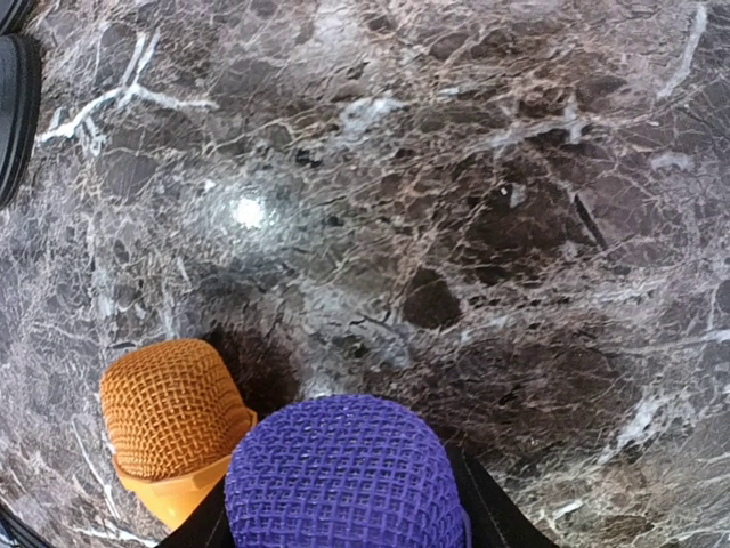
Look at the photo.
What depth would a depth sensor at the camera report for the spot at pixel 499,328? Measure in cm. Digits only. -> 10.1
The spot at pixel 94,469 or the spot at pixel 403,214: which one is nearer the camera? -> spot at pixel 403,214
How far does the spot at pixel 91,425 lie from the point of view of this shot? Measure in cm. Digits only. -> 16.5
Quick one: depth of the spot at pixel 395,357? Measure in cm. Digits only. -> 11.1
